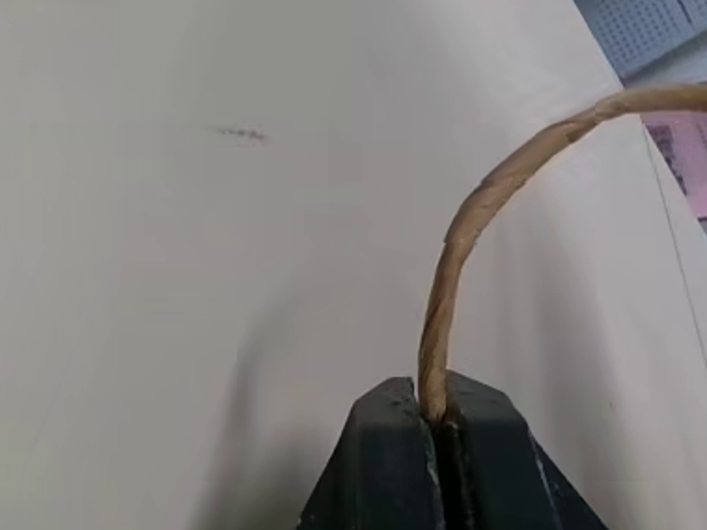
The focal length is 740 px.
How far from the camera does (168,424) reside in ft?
0.317

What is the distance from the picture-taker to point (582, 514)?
66 millimetres

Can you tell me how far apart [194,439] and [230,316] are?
23 mm

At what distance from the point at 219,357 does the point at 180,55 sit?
0.062 m

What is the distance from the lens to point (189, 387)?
0.336 feet

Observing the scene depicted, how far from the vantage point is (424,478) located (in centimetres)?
6.9

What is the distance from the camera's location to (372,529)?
0.063 meters

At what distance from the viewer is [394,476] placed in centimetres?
6.9

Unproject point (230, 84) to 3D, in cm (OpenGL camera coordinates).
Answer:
(-2.5, 3.6, -15.0)

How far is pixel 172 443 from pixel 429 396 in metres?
0.037

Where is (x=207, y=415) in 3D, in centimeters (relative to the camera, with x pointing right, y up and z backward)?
(-2.1, -2.1, -10.2)

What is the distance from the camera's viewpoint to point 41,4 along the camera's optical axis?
116mm

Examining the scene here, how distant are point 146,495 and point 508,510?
47 mm

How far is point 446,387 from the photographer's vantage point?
0.084m

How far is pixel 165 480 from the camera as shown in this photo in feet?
0.302

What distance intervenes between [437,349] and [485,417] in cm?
1.3

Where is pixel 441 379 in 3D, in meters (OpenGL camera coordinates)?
(0.010, -0.013, -0.084)
